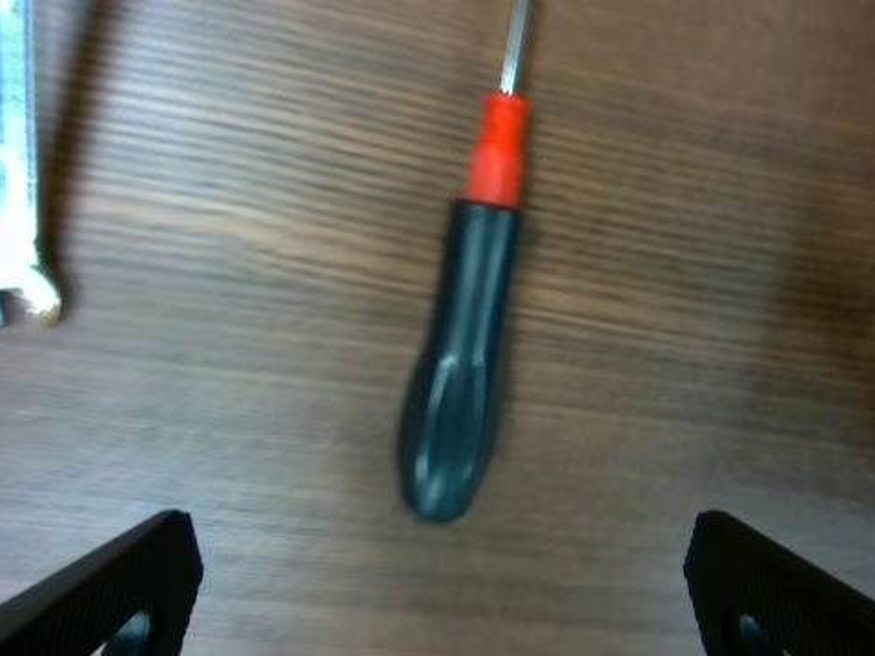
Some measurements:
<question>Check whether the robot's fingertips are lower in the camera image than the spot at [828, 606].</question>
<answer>No.</answer>
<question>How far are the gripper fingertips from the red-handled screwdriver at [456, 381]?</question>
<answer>I estimate 4.6 centimetres.</answer>
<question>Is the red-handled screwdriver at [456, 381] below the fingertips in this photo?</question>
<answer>No.</answer>
